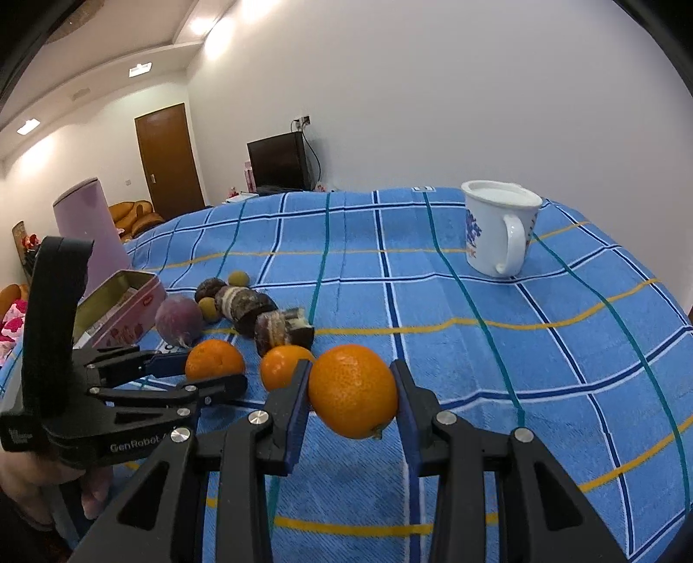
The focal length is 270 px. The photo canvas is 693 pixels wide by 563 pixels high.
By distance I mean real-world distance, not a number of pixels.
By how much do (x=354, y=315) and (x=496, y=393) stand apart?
0.464ft

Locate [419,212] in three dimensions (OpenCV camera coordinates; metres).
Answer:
(0.101, -0.125, 0.363)

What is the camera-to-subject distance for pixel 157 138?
2730mm

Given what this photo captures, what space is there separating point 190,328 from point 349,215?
26.7cm

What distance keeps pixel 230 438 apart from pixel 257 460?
0.01 metres

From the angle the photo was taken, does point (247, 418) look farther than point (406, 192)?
No

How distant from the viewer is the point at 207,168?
126.46 inches

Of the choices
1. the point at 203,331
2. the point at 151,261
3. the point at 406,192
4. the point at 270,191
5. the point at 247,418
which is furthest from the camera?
the point at 270,191

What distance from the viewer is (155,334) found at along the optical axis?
24.7 cm

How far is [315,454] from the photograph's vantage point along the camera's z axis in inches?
5.41

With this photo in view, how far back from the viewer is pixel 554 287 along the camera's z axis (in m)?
0.23

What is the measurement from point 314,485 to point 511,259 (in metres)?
0.25

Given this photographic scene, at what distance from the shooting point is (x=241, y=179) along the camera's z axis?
2.60 m

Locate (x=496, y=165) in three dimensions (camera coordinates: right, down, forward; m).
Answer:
(0.652, -0.594, 0.951)

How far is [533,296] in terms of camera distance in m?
0.24

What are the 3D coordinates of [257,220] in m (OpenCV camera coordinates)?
(-0.152, -0.128, 0.407)

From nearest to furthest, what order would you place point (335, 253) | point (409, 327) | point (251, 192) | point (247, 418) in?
point (247, 418) → point (409, 327) → point (335, 253) → point (251, 192)

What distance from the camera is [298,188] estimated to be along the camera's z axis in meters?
1.79

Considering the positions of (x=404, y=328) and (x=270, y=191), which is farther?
(x=270, y=191)

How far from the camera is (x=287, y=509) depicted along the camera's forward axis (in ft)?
0.36

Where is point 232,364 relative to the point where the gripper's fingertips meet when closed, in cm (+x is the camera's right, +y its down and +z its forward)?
(-8.4, 1.0, 4.1)

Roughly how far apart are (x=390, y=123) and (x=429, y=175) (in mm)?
367

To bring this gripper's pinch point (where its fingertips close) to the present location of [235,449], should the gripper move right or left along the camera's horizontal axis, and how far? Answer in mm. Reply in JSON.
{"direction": "left", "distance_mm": 32}

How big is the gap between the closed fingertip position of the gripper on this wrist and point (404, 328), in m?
0.10

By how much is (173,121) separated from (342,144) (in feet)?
11.60

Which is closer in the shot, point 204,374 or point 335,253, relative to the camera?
point 204,374

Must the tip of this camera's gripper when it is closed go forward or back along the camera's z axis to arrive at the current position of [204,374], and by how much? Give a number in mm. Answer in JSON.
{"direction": "forward", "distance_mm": 28}
